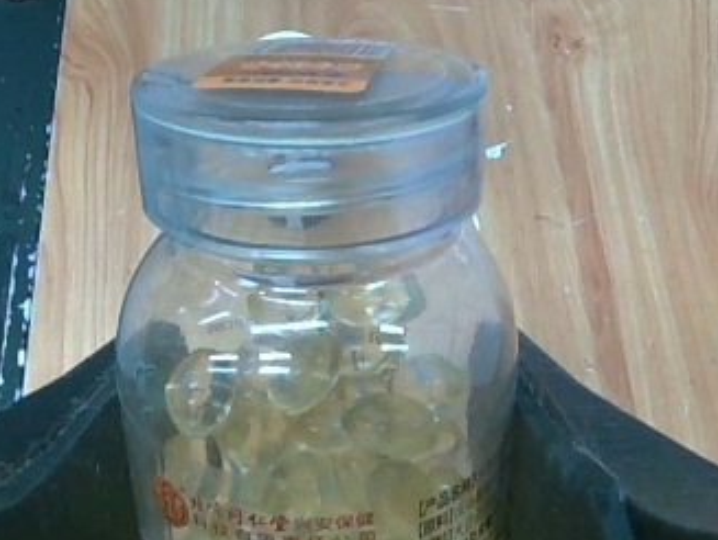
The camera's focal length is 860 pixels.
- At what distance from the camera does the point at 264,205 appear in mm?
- approximately 80 mm
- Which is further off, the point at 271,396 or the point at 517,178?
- the point at 517,178
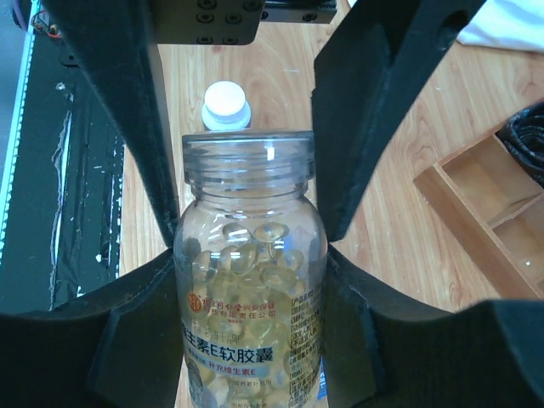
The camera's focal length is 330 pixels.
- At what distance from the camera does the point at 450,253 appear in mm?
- approximately 374 mm
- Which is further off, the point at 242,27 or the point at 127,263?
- the point at 127,263
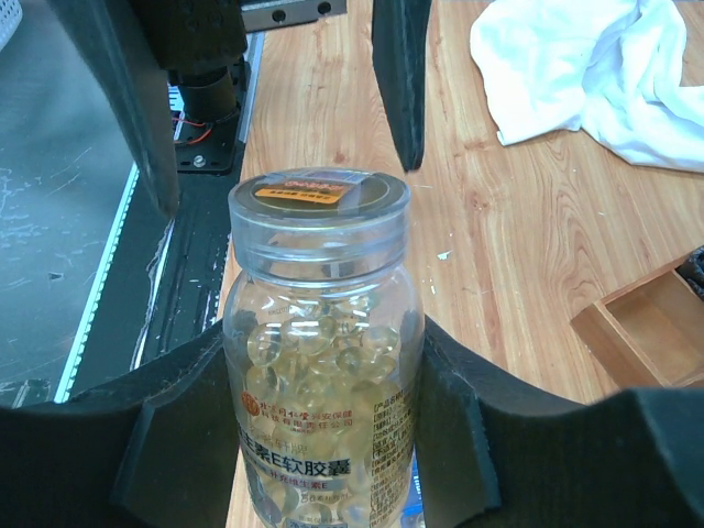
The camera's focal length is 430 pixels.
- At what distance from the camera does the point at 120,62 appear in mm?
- approximately 127 mm
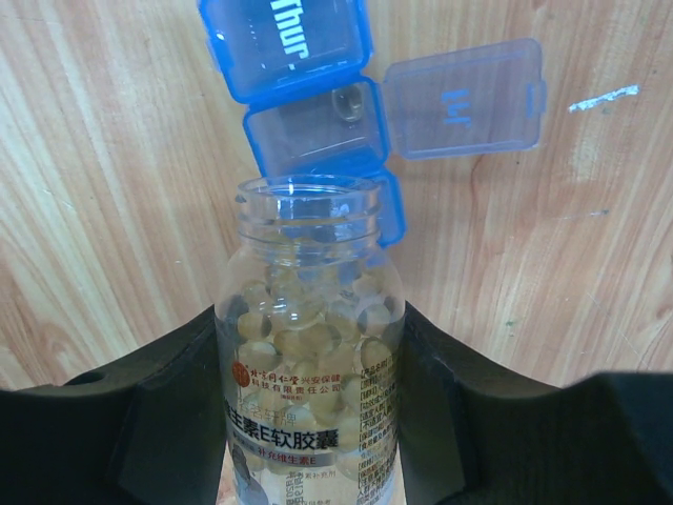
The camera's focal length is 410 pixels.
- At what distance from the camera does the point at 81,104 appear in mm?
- approximately 123 mm
